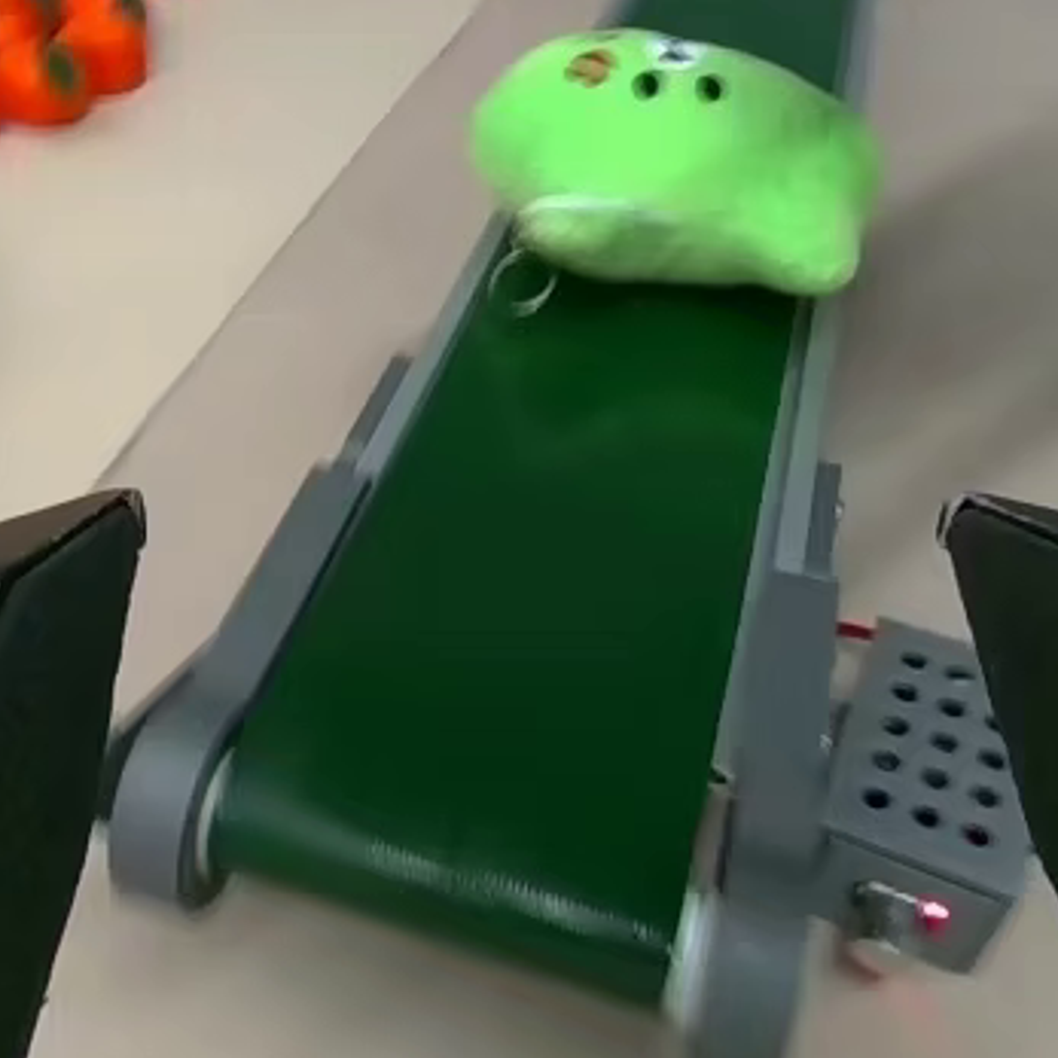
Question: Which one is deeper in the image, the belt or the toy?
a: the toy
b: the belt
Answer: a

Question: What size is the toy along its longest edge?
a: 9.7 cm
b: 16.0 cm
Answer: a

Question: For a two-finger grasp, how wide is the toy?
a: 11.3 cm
b: 5.8 cm
Answer: b

